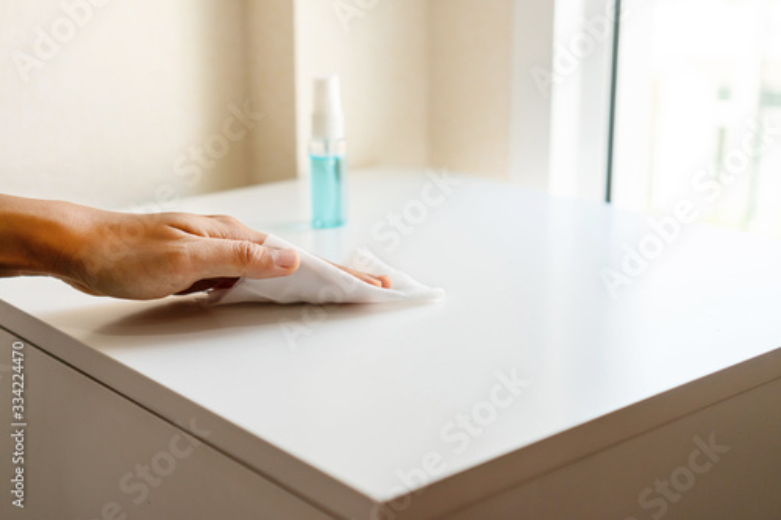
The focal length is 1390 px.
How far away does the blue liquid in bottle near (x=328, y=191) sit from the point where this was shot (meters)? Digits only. 1.016
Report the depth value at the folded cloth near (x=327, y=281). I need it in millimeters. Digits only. 818
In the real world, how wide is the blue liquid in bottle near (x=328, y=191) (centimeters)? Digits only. 2.3
